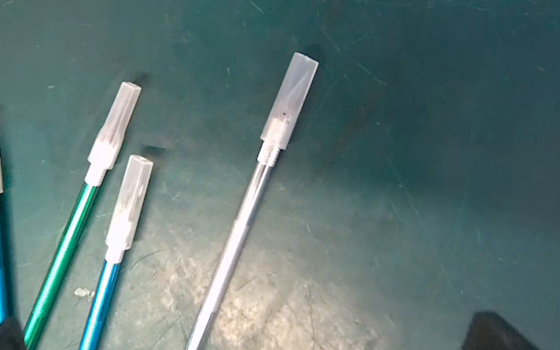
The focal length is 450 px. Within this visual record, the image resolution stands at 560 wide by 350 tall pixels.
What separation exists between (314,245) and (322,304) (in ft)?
0.079

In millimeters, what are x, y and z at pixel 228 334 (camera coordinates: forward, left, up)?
(221, 25, -67)

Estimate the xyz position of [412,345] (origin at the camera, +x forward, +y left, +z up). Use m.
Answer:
(0.212, -0.055, -0.065)

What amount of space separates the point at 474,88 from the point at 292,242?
10.2cm

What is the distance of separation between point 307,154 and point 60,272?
0.444ft

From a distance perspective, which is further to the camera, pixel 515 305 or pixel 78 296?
pixel 78 296

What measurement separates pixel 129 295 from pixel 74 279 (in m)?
0.030

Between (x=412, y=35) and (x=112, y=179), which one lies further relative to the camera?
(x=112, y=179)

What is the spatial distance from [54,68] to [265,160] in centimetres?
12.1

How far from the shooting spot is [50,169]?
8.86 inches

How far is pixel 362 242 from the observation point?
21.1 centimetres

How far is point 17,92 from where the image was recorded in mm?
224

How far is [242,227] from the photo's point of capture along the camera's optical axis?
8.46 inches

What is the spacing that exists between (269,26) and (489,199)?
0.391 ft

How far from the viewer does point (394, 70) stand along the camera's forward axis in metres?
0.204

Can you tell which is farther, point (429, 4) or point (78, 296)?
point (78, 296)

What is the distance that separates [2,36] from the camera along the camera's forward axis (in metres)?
0.223

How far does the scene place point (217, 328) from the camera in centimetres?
22.1

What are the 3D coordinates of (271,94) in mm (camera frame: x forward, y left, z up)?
(210, 4, 36)

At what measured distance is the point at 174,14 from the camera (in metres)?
0.212

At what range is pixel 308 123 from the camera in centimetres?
21.0
